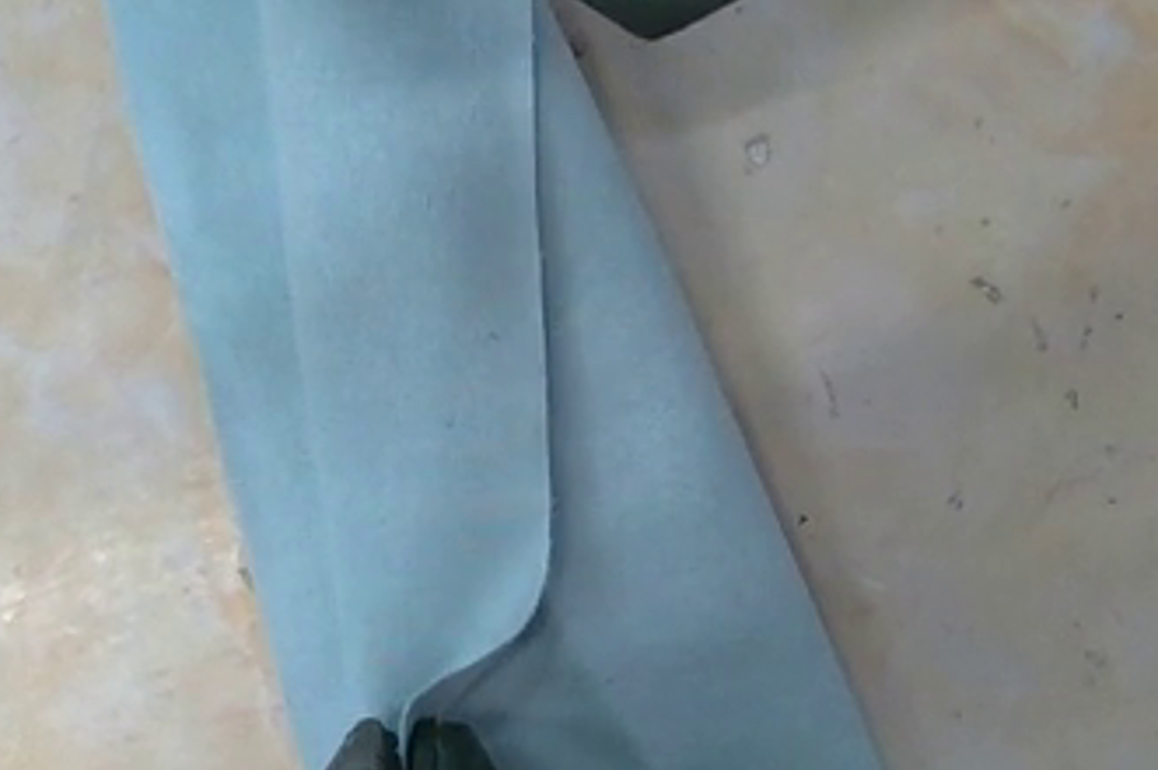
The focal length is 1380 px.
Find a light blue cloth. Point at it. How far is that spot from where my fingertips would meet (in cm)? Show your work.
Where the fingertips would meet: at (416, 751), depth ≈ 14.9 cm
Light blue cloth: at (509, 519), depth ≈ 14.8 cm
Forward = object depth - fingertip depth = 14.8 - 14.9 = -0.1 cm
Right of the fingertips ≈ 1.0 cm
Down from the fingertips ≈ -2.5 cm
Total distance = √(forward² + right² + down²) = √((-0.1)² + 1.0² + (-2.5)²) = 2.7 cm
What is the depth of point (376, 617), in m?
0.149
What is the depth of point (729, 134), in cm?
14.8
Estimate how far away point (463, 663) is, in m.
0.148
